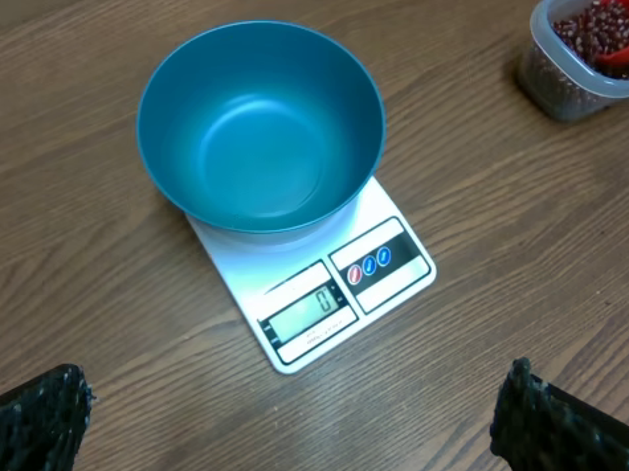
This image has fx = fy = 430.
**Checking: how far is the surface at (596, 271) from my camera right now in cm? A rough figure will do. Spell it out.**
Thirty-eight centimetres

**What distance separates the surface at (596, 438) from the surface at (241, 37) in cm? A rough figure will do. Spell it out.**
Thirty-two centimetres

**From this vantage point, how far off is the surface at (241, 37) in cm? A rough figure will do. Spell it out.**
Thirty-two centimetres

**what depth is the surface at (542, 414) at
Report lengths in cm. A rough figure will do. Spell it out.**
Eight centimetres

**From where the camera is, is the surface at (49, 244) the more distant one compared to the surface at (596, 438)? Reply YES or NO.**
YES

